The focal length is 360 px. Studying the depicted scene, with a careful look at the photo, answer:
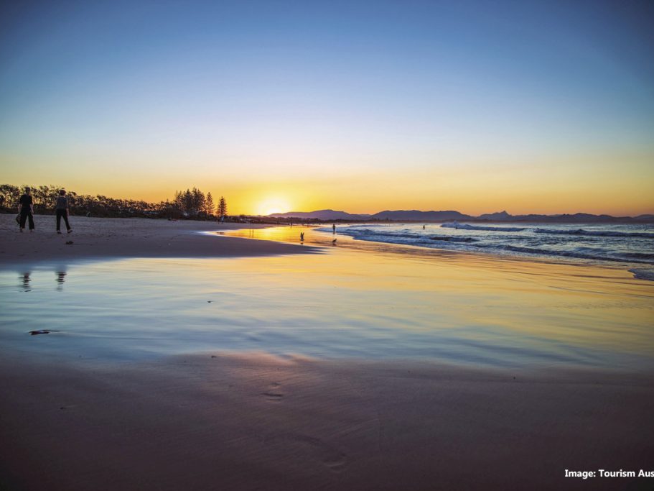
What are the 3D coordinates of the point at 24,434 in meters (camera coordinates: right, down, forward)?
(-1.52, 0.95, 1.79)

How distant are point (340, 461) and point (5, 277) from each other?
7.27 m

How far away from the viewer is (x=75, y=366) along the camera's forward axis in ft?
8.71

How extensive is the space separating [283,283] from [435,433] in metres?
5.23

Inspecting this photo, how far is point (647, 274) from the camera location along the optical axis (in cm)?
1089

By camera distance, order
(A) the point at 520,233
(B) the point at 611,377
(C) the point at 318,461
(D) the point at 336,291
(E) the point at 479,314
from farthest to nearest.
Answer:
(A) the point at 520,233 → (D) the point at 336,291 → (E) the point at 479,314 → (B) the point at 611,377 → (C) the point at 318,461

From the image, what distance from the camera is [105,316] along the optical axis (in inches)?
161

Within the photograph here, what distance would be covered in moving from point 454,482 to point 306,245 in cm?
1868

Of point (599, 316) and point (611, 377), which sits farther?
point (599, 316)

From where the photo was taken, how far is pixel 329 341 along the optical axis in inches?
141

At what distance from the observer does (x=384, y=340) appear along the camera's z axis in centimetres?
364

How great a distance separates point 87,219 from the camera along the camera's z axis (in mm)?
38658

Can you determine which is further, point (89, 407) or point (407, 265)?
point (407, 265)

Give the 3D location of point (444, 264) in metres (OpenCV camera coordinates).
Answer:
(4.05, 0.65, 12.24)

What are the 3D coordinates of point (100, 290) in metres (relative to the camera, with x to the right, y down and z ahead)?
(-3.49, 0.70, 5.50)

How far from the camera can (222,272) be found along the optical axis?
8112mm

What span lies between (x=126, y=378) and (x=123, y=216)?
6050 centimetres

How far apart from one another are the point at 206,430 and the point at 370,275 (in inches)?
272

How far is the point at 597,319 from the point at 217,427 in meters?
5.21

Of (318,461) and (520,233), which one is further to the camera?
(520,233)

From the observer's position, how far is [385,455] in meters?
1.75

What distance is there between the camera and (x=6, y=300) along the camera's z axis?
15.2 feet

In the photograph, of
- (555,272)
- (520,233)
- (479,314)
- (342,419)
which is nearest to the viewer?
(342,419)
